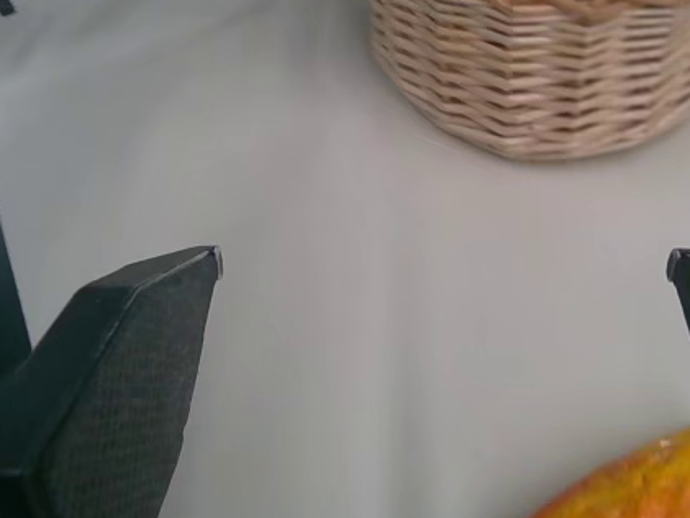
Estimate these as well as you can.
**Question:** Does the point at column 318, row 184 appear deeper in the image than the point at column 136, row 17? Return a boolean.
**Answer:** false

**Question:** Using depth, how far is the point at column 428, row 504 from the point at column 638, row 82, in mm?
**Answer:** 189 mm

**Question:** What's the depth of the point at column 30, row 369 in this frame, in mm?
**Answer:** 66 mm

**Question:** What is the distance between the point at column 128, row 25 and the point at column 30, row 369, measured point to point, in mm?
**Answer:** 390 mm

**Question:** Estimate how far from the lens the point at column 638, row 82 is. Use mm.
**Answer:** 261 mm

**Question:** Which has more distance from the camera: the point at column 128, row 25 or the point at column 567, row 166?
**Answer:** the point at column 128, row 25

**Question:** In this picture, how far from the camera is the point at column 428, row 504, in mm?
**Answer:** 232 mm

